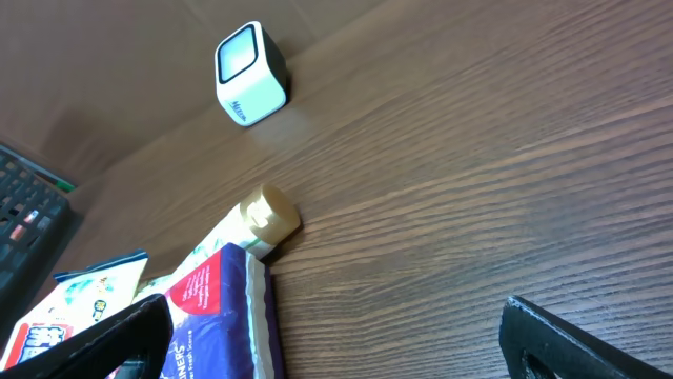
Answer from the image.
Sorting by position in the frame with the highest in the image listed first, which of the gold cap at [268, 212] or the white barcode scanner comes first?
the white barcode scanner
When packing items in order from the camera's right side to its left side, would the gripper be packed after the white barcode scanner?
no
If you moved straight from the lens to each object at the same pace, which trip, to the gold cap at [268, 212] or the white barcode scanner, would be slower?
the white barcode scanner
